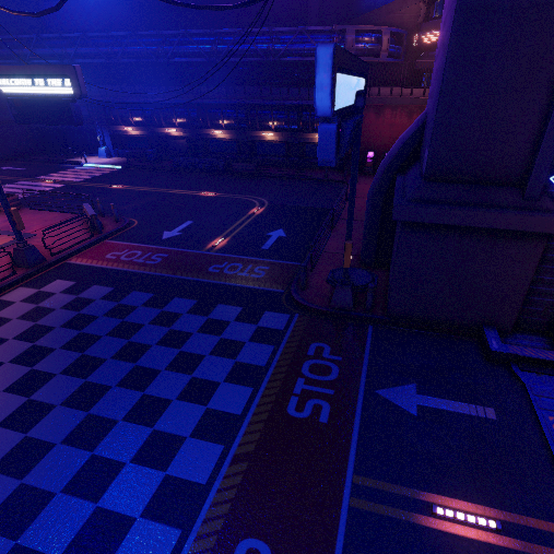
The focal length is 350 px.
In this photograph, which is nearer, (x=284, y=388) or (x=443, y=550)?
(x=443, y=550)

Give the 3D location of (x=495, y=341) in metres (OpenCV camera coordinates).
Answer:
(6.57, 1.95, 9.99)

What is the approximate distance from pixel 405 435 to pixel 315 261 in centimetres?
898

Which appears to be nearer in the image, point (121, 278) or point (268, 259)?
point (121, 278)

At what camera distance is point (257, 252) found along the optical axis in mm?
17182

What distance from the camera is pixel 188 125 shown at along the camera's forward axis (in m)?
36.5

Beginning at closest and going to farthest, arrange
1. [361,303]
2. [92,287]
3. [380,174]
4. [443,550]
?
1. [443,550]
2. [361,303]
3. [380,174]
4. [92,287]

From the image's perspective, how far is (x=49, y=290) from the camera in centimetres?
1439

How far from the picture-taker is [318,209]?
2324cm

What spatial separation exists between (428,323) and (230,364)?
21.7 ft

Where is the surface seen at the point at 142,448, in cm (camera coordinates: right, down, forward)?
(-298, 386, 780)

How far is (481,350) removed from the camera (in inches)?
406

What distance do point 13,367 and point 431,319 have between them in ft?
41.8

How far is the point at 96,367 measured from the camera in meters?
10.2

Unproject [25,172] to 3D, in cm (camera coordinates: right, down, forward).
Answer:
(-2295, -948, 3436)

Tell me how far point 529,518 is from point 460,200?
24.6ft

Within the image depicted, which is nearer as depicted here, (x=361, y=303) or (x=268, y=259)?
(x=361, y=303)

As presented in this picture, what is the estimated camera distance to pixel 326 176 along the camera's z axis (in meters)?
30.4

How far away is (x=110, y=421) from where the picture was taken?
8510 mm

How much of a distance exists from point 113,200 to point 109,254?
32.4 feet

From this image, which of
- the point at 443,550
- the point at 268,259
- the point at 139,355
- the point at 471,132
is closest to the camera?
the point at 443,550

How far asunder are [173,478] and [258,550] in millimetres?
2301

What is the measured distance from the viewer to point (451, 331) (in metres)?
11.1
